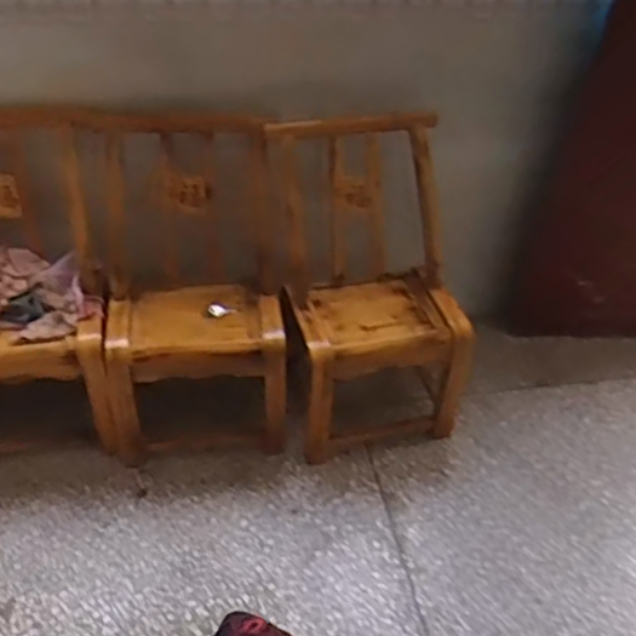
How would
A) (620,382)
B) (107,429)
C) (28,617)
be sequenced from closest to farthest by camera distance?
(28,617), (107,429), (620,382)

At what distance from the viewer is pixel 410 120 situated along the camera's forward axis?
5.257 ft

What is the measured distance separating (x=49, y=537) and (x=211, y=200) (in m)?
0.830

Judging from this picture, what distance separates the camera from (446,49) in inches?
66.13

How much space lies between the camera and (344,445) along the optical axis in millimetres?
1767

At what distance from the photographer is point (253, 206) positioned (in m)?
1.614

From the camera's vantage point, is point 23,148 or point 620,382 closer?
point 23,148

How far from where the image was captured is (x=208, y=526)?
1.585 m

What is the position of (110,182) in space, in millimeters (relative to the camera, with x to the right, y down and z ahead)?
(-460, -301, 1572)

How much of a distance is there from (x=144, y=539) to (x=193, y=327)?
0.482 m

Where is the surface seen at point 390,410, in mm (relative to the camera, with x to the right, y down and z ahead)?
(207, 263, 2008)

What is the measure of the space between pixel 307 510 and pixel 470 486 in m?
0.405

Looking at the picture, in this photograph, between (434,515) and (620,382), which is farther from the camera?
(620,382)

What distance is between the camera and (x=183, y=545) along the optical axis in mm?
1548

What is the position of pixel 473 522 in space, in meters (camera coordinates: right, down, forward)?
(0.360, 0.476, 1.629)

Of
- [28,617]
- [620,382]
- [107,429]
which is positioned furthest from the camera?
[620,382]

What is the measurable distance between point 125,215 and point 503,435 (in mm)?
1090

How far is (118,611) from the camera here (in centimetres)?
142.4

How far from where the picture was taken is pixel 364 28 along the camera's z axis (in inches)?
62.99

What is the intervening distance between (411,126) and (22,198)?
2.894ft

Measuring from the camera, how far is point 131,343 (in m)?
1.499

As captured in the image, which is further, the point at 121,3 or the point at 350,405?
the point at 350,405

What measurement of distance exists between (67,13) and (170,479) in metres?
1.029
